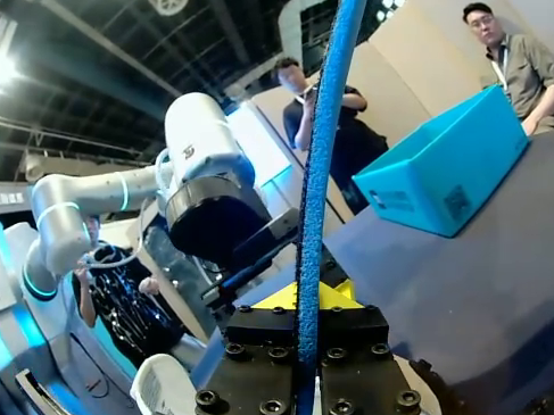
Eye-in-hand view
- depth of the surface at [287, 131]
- around 161 cm
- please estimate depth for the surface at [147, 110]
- around 432 cm
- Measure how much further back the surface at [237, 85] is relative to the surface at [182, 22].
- around 217 cm
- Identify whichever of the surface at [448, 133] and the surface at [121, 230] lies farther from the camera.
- the surface at [121, 230]
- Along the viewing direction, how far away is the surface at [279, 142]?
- around 190 cm
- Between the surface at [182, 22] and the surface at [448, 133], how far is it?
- around 443 cm
